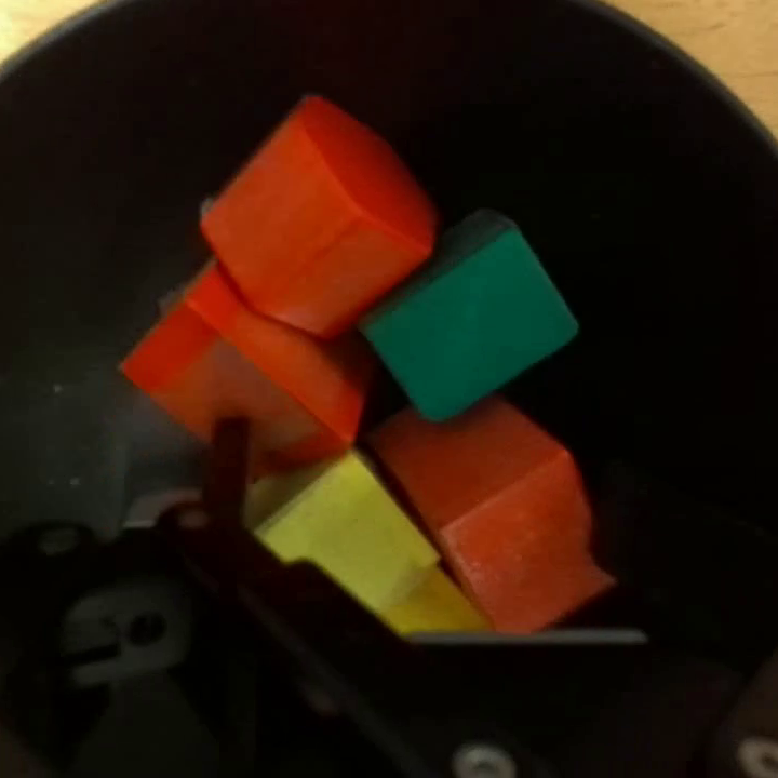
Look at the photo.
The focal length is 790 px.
To grab the teal block @ (468, 325) from the side while staying clear of the yellow-green block @ (324, 514), approach from its right or left side, camera's view?
Answer: right
In a coordinate system for this image where y increases upward, would the teal block @ (468, 325) get a higher y value than the red block @ (487, 479)?
Answer: yes
If a tracker's offset is estimated x minus true x (rightward positive), and it put the estimate on the yellow-green block @ (324, 514) when the truth was the red block @ (487, 479), is the offset negative or positive?
Answer: negative
